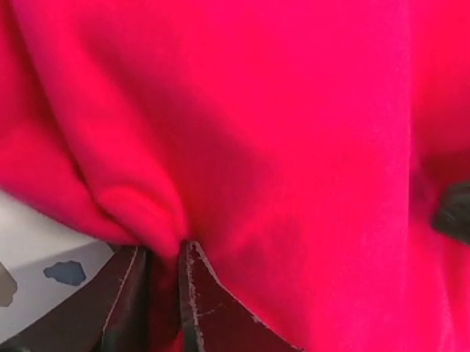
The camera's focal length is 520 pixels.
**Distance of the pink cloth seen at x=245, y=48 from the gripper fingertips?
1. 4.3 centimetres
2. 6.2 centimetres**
2

